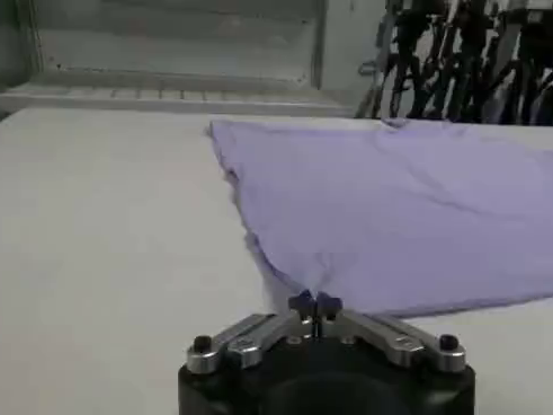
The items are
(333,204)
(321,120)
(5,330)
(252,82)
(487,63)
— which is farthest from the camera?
(487,63)

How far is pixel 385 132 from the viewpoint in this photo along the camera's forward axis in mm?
618

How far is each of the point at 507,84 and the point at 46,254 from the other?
5.704ft

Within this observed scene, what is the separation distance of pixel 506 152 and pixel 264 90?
0.789 m

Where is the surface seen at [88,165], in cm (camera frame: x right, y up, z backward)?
(-20.2, 4.5, -40.8)

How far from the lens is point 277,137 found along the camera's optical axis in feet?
1.758

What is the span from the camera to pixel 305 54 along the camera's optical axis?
4.437 ft

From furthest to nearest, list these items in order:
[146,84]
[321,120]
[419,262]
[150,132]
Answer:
[146,84] → [321,120] → [150,132] → [419,262]

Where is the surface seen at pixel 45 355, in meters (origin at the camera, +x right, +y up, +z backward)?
(-0.115, -0.074, -0.188)

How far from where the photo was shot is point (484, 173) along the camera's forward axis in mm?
484

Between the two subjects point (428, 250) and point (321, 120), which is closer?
point (428, 250)

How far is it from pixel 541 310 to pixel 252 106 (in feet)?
2.905

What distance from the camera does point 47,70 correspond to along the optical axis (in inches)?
45.95

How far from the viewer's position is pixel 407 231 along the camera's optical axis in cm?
32.7

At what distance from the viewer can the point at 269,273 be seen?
262 millimetres

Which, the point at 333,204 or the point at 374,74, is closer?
the point at 333,204

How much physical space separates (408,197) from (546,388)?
0.231 m

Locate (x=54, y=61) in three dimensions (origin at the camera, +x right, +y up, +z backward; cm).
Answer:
(-68.5, 45.1, -117.6)

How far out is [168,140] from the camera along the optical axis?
0.506 m

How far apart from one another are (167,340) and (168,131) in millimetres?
397

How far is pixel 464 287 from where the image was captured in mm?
262

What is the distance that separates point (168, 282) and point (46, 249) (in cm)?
9.5

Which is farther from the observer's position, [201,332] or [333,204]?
[333,204]
